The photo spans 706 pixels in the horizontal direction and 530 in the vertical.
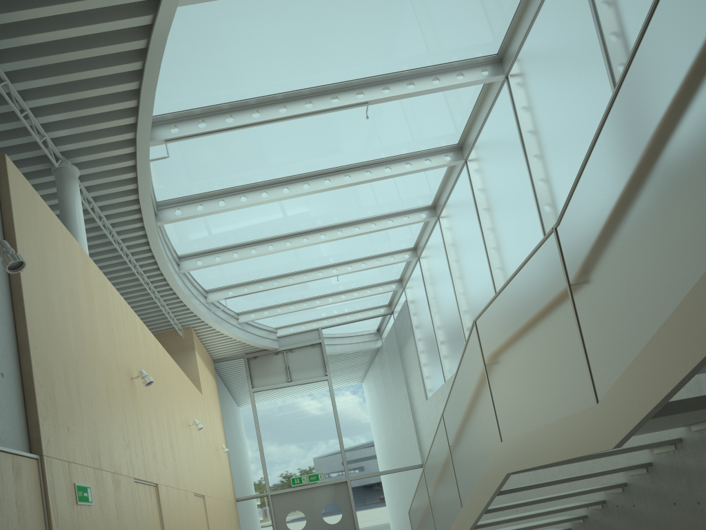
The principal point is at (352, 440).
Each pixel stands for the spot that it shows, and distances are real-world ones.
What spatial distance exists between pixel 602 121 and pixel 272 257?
28.2ft

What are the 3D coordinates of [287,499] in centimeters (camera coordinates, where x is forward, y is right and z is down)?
(1442, -162, 145)

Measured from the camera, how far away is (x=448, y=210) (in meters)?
9.61

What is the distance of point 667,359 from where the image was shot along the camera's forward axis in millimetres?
2444

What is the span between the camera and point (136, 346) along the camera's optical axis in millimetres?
6722

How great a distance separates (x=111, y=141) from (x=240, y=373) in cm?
905

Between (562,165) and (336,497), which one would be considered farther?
(336,497)

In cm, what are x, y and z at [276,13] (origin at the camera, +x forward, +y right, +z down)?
(537, -70, -391)

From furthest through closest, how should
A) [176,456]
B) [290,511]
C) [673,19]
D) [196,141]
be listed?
1. [290,511]
2. [176,456]
3. [196,141]
4. [673,19]

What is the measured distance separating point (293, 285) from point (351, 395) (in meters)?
3.94

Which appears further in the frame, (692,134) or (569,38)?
(569,38)

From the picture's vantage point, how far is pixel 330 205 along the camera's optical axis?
9.26 metres

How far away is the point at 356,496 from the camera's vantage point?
1453 cm

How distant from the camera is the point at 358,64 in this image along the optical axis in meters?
6.30

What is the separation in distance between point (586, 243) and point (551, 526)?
5.40m

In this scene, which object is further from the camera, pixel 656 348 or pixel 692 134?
pixel 656 348

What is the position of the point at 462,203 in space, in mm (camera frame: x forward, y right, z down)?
(8908, 1672, -3594)

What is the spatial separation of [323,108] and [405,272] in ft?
22.2

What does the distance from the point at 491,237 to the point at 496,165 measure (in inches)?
36.7

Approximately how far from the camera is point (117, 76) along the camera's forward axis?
507 cm

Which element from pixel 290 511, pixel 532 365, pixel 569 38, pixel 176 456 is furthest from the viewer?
pixel 290 511

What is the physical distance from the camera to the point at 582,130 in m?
5.51

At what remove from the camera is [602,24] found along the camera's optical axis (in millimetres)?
4950
